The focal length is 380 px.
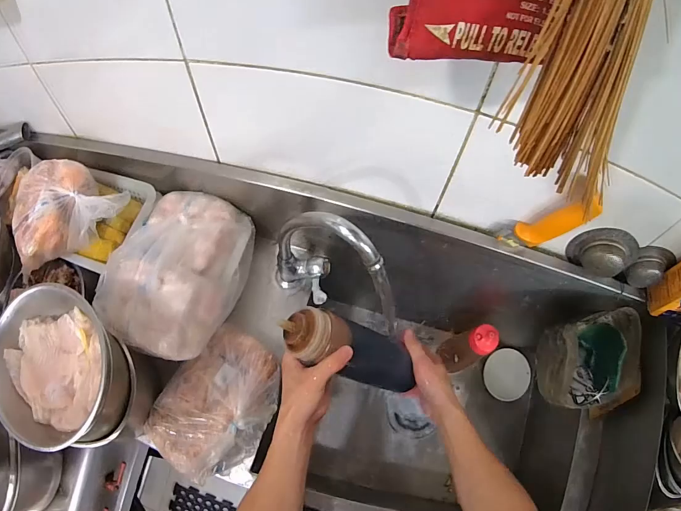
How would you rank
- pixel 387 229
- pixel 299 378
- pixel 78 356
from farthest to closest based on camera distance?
pixel 387 229 > pixel 299 378 > pixel 78 356

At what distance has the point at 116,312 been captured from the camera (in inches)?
16.47

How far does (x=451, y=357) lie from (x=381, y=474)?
0.872 feet

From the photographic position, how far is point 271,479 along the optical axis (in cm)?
38.5

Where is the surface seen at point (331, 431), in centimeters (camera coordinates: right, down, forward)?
(-1.4, 33.4, 67.3)

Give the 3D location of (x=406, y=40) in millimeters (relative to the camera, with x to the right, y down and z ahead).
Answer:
(41, -129, 201)

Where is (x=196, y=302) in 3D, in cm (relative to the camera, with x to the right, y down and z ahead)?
(-17.7, 5.8, 44.7)

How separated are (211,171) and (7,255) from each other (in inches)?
15.28

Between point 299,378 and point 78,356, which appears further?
point 299,378

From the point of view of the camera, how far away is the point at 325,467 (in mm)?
648

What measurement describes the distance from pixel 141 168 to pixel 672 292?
0.826 metres

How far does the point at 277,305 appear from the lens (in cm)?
56.9

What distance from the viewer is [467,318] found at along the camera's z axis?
2.339ft

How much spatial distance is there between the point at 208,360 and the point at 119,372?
0.127 m

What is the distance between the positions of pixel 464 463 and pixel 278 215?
44.0 cm

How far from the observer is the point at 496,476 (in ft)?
1.269

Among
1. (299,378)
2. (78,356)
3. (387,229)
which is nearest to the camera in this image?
(78,356)

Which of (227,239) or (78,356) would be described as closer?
(78,356)

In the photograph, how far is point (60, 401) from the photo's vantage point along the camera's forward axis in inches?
11.70

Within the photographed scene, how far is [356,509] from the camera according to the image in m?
0.447

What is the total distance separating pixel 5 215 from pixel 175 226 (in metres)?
0.423

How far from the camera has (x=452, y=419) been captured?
45.6 cm

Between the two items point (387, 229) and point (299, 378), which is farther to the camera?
point (387, 229)
